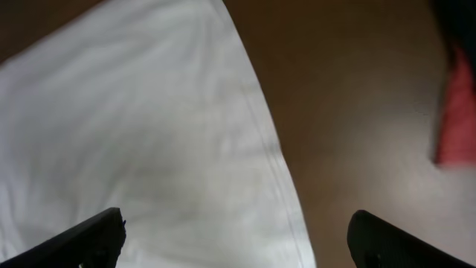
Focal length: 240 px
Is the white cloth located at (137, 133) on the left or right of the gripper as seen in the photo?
Left.
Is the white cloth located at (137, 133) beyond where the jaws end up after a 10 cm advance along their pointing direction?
Yes.
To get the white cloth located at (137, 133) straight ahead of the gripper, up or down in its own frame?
Down.
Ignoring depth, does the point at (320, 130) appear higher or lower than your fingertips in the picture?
Higher.
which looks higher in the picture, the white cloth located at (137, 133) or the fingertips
The white cloth located at (137, 133).
